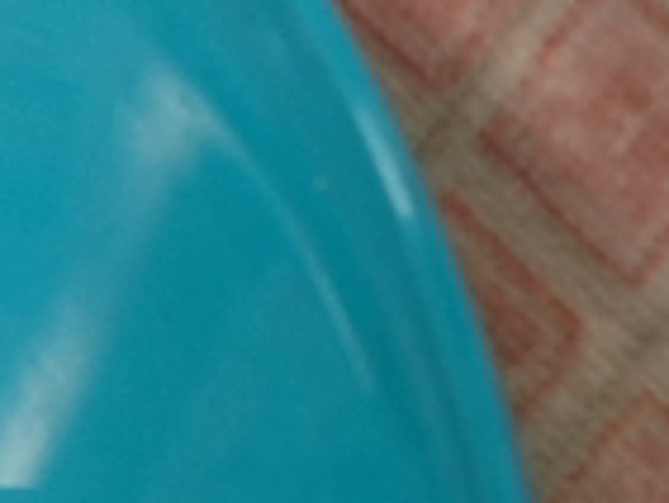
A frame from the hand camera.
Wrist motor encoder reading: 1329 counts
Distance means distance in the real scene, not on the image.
Operator: Work out how far point (x=49, y=291) is from point (x=116, y=301).
Robot: 7 mm
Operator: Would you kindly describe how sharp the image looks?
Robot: Rather soft and blurry.
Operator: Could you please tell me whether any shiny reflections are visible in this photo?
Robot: Yes, there are pale, shiny reflections visible.
Operator: I'd like to know the distance between point (x=585, y=486) and the plate near (x=68, y=424).
Robot: 46 mm
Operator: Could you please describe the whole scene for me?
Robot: A smooth, glossy blue-green object with a curved rim fills the left and centre of the view. It rests over a surface with a pattern of reddish blocks separated by beige-grey lines.
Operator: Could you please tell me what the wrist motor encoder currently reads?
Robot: The wrist motor encoder reads 1329 counts.
